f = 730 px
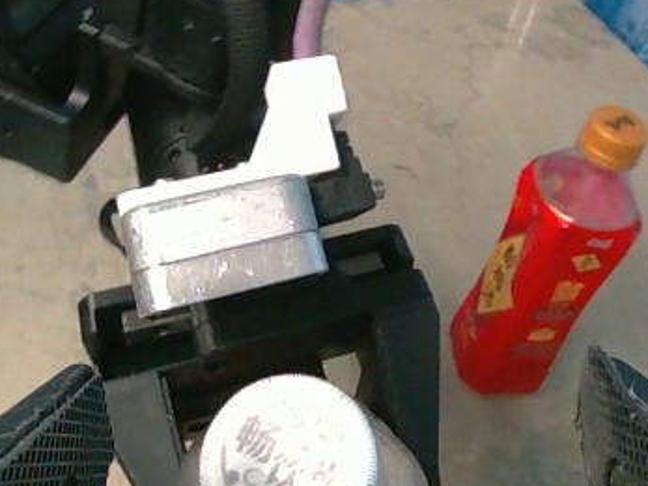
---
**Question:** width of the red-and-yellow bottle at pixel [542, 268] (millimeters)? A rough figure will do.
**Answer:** 63 mm

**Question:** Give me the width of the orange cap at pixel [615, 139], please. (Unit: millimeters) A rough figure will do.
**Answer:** 30 mm

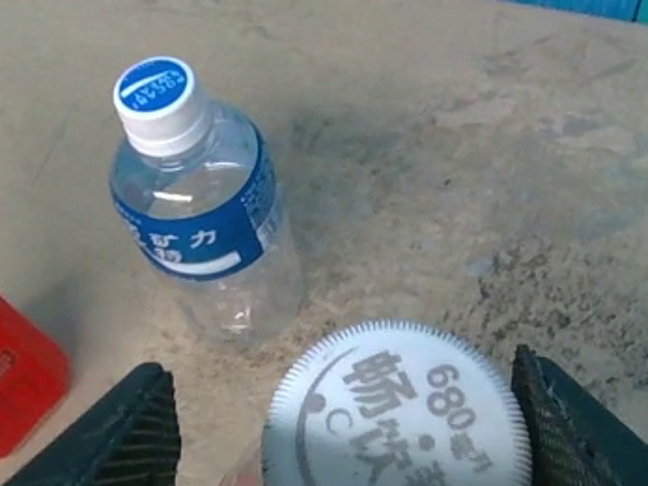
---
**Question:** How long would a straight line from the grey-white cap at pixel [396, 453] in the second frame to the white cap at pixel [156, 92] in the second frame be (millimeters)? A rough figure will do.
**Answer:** 191 mm

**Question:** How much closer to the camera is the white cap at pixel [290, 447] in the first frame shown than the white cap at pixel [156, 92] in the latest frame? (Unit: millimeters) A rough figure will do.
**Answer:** 135 mm

